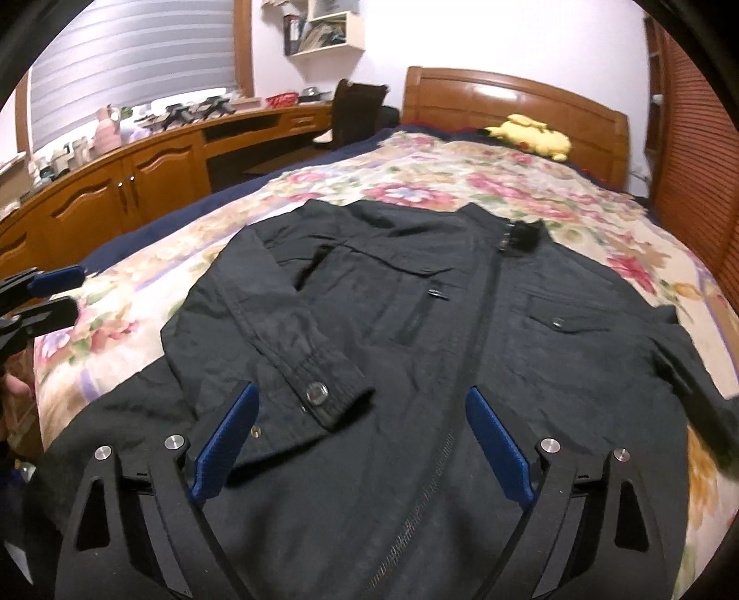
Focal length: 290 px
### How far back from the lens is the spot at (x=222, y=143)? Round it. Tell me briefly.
Approximately 105 centimeters.

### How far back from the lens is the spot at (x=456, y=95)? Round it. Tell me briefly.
Approximately 132 centimeters.

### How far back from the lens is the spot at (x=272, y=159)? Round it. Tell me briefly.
Approximately 140 centimeters.

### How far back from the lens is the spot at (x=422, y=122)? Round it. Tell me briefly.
Approximately 149 centimeters.

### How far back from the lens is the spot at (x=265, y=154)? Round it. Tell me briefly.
Approximately 138 centimeters.

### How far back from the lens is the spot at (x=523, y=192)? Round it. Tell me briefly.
Approximately 74 centimeters.

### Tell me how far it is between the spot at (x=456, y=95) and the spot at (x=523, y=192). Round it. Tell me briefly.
About 111 centimeters, straight-line.

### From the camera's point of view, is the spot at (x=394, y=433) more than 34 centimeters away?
nope

